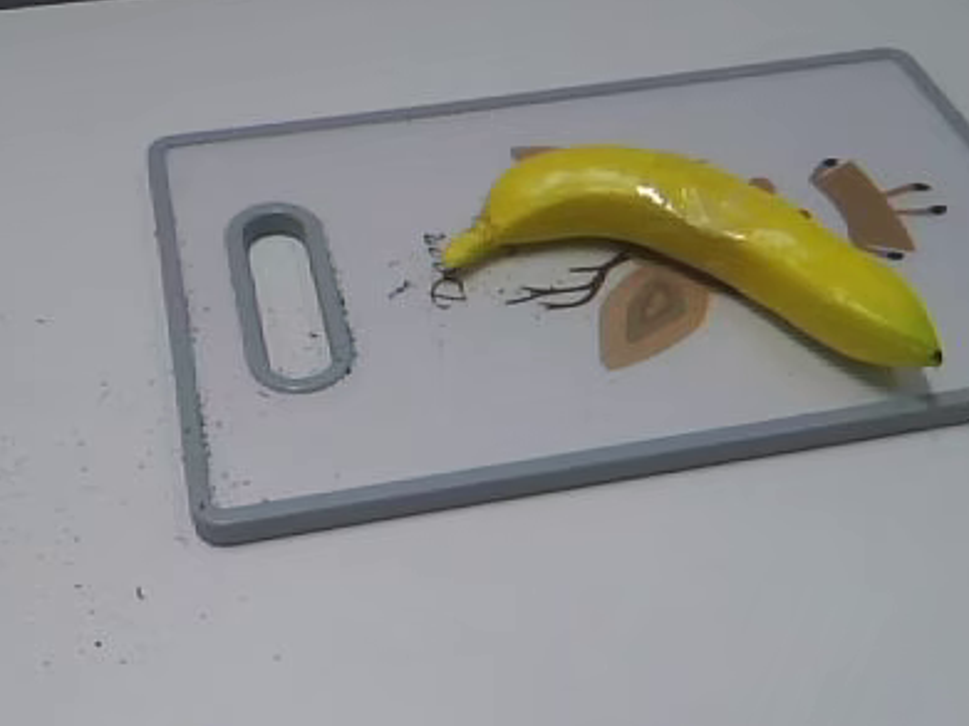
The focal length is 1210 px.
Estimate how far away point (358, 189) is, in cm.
54.0
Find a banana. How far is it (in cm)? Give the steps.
Pixel: (707, 236)
Opposite edges: (489, 196), (915, 292)
Size in the image = √((915 − 489)² + (292 − 196)²) = 437 px
Actual size ≈ 16.5 cm
Depth = focal length × actual size ÷ size in the image = 1210 × 16.5 ÷ 437 = 45.7 cm
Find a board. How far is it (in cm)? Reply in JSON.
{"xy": [439, 484], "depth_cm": 42.8}
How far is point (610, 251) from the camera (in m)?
0.506
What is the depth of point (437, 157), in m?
0.552
